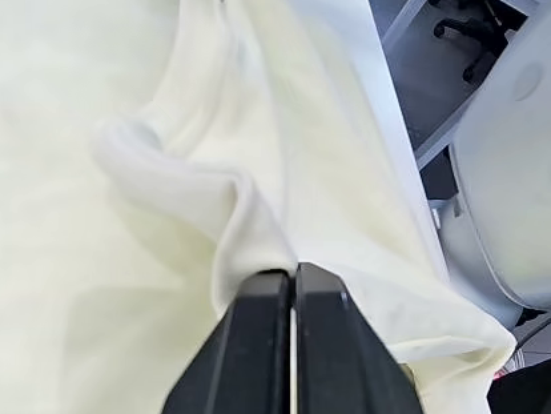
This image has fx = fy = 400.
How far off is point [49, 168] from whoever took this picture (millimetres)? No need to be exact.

Point [49, 168] sits about 197 mm away.

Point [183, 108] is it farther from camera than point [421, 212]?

no

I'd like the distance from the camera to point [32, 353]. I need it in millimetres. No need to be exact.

It's roughly 149 mm from the lens.

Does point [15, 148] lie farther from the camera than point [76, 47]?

no

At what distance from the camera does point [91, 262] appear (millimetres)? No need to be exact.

170 mm from the camera.

